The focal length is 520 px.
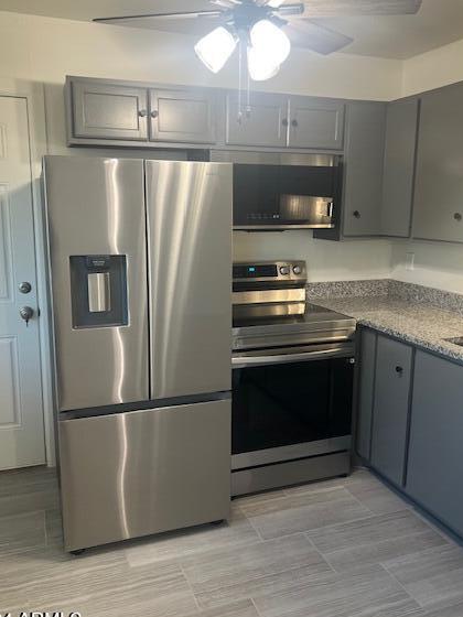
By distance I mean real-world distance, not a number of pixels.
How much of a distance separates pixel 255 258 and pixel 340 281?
26.2 inches

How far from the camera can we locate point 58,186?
2045mm

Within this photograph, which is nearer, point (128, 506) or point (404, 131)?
point (128, 506)

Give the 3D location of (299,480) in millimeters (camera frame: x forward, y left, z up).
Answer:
(2898, -377, -959)

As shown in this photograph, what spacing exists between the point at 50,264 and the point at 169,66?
5.00 ft

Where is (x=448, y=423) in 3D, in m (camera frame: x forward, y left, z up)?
(2.37, -0.98, -0.52)

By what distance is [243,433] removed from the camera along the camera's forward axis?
271cm

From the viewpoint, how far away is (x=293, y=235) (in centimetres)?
333

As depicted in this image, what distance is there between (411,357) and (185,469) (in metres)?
1.22

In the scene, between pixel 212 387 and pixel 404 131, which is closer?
pixel 212 387

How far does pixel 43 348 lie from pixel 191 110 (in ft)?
5.18

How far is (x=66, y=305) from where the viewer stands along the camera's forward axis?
214 centimetres

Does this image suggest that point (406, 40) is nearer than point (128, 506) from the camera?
No

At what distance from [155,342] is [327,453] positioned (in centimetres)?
127

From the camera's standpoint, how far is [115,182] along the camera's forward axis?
83.0 inches

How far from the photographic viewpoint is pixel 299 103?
2.88 meters

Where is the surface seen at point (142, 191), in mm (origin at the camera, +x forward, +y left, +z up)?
(2155, 372, 492)

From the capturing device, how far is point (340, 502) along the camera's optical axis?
2761mm

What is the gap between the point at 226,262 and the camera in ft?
7.75

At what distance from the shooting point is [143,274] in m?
2.23

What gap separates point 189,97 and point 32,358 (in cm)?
171
